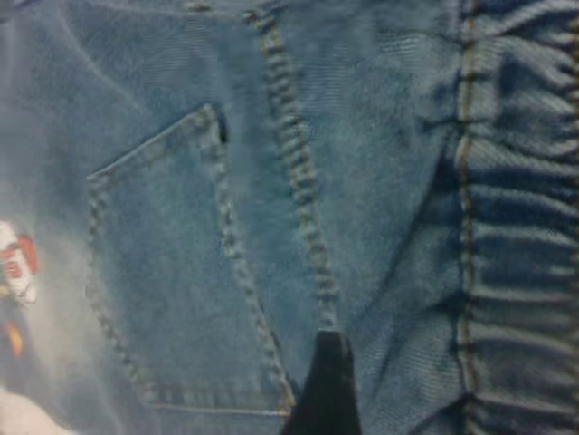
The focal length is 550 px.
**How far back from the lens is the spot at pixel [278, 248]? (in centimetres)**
Maybe 18.7 centimetres.

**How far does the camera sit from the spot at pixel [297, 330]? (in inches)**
Somewhere near 7.5 inches.

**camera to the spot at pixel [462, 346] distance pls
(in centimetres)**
15.1 centimetres from the camera.

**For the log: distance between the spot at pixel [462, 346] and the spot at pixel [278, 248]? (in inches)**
Straight line: 2.6 inches.

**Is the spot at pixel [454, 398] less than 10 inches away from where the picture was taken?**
Yes.

